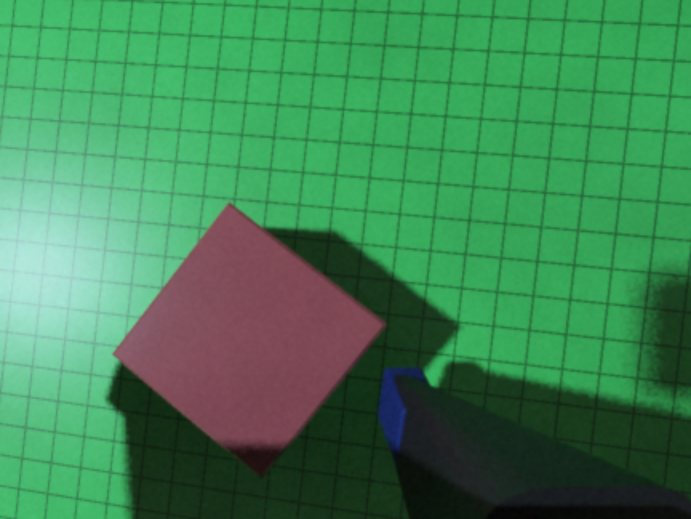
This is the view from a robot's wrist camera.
Query: How much distance lies between the spot at pixel (23,220) and the block at pixel (248,340), point to point?
Result: Estimated: 90 mm.
Query: How far from the camera would you say the block at pixel (248,340) is?
Result: Close to 110 mm.
Query: Report the point-to-point distance between the spot at pixel (123,8) and the spot at pixel (55,309).
Result: approx 92 mm
Query: Estimate how far from the lens the spot at pixel (237,23) is.
Result: Depth: 157 mm.
